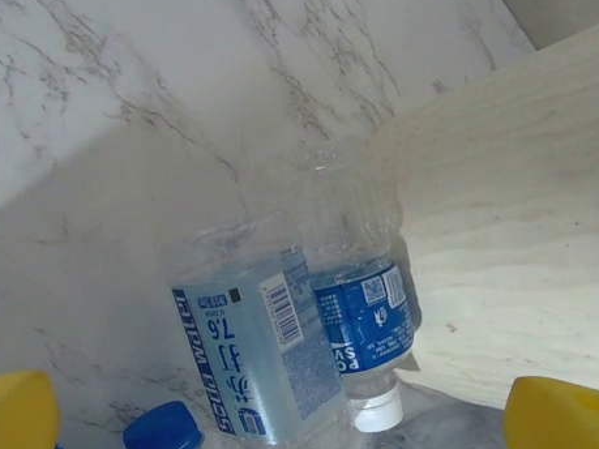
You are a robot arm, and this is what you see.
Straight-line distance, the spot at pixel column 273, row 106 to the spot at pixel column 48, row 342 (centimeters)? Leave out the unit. 18.4
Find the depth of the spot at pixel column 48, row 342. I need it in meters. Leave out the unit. 0.212
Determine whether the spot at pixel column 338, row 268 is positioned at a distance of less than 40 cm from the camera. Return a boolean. True
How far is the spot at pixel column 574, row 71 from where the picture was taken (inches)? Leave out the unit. 9.7
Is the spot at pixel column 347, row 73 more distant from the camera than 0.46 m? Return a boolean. False
